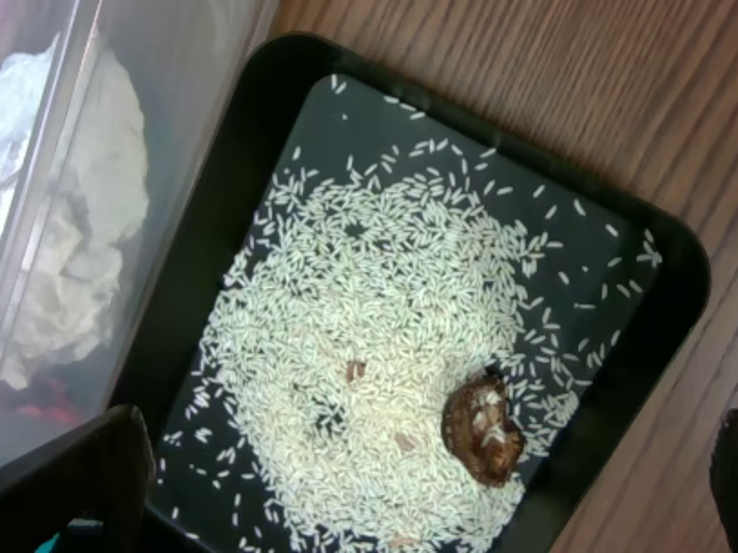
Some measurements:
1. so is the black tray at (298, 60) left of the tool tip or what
yes
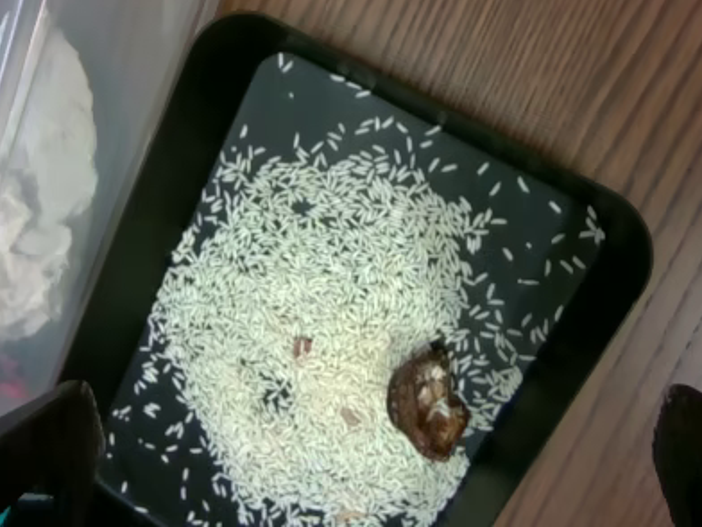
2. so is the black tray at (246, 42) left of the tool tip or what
yes
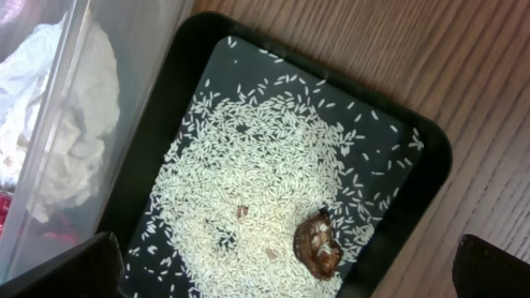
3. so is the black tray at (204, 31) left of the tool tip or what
yes
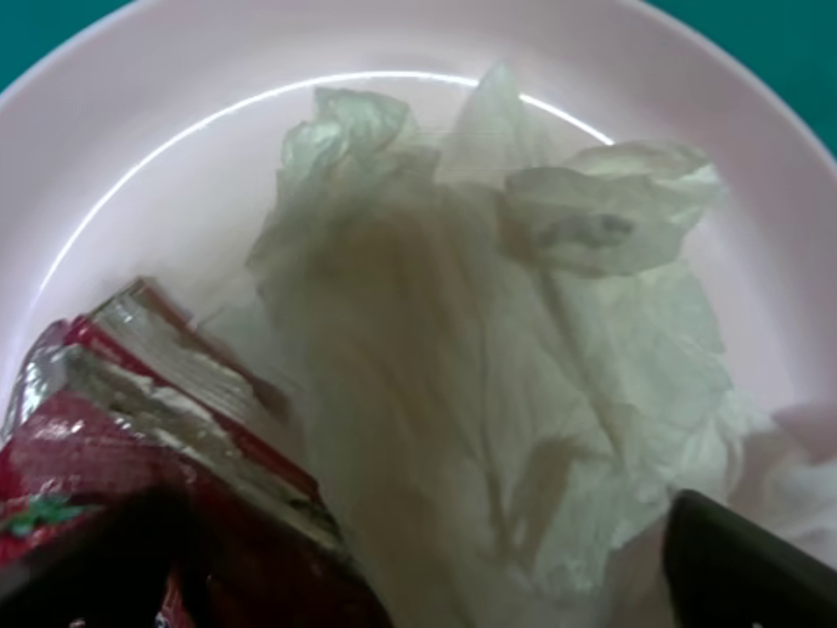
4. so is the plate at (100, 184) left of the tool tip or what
yes
